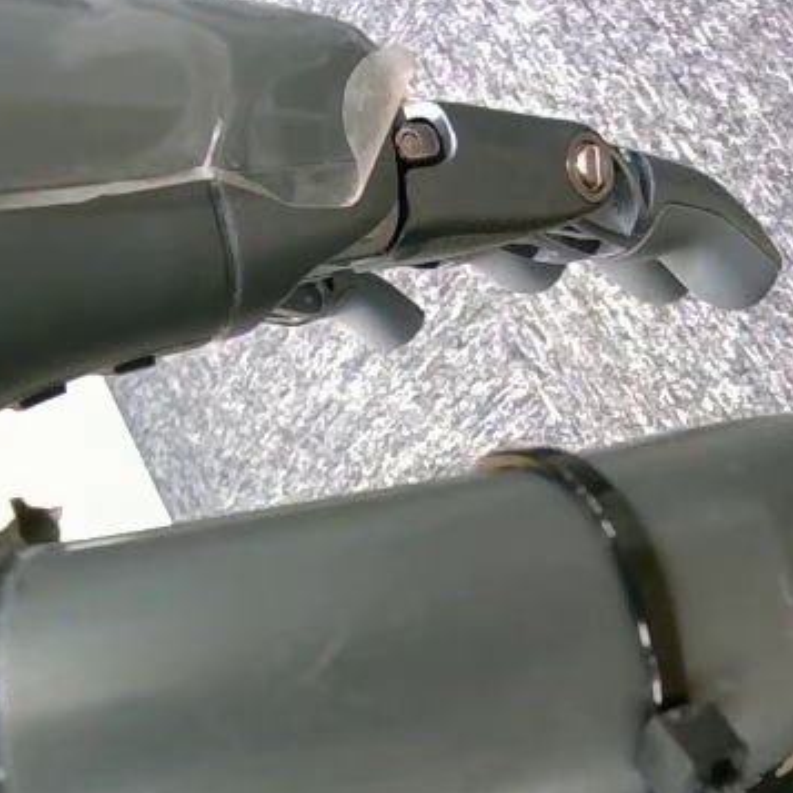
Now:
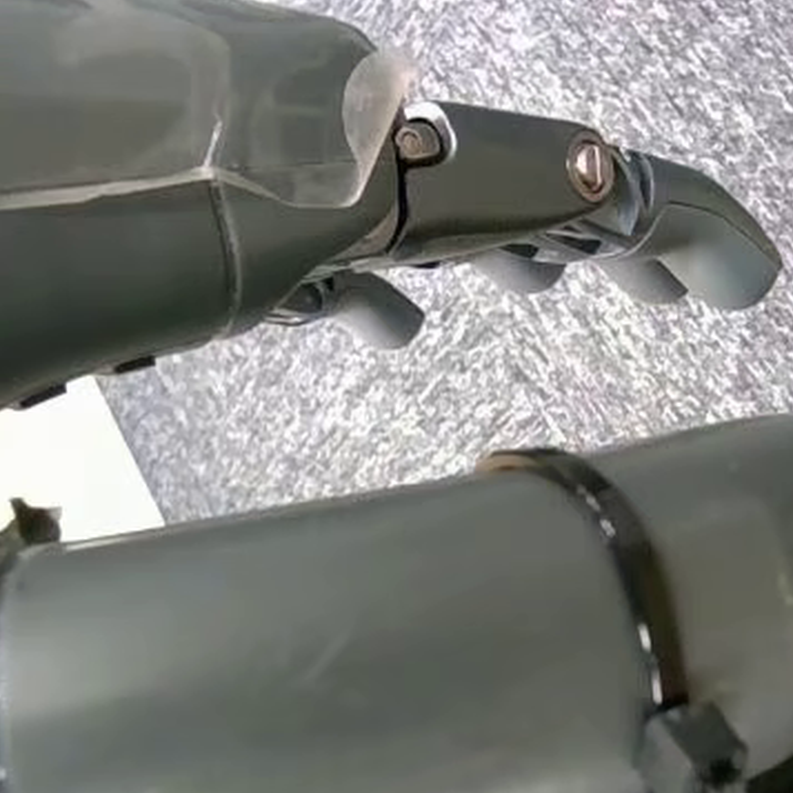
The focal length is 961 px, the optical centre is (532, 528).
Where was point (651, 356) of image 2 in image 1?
[650, 337]
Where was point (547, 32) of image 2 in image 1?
[552, 5]
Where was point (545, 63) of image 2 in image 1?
[550, 37]
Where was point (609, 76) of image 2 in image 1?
[614, 53]
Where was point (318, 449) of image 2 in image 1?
[313, 422]
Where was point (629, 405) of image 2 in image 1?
[626, 386]
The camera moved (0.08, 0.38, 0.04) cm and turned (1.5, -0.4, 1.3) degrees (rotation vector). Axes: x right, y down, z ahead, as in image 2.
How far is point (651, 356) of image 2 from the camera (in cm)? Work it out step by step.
In image 1: (650, 337)
Lens distortion: small
Corrected for the turn = (650, 337) rotated by (-1.5, 0.4, -1.3) degrees = (652, 360)
Shift in y = 360 − 356 = 4 px, too small to triangulate
Depth ≈ 78.7 cm
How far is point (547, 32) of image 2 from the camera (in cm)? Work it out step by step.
In image 1: (552, 5)
Lens distortion: small
Corrected for the turn = (552, 5) rotated by (-1.5, 0.4, -1.3) degrees = (547, 37)
Shift in y = 37 − 32 = 5 px, too small to triangulate
Depth ≈ 78.2 cm
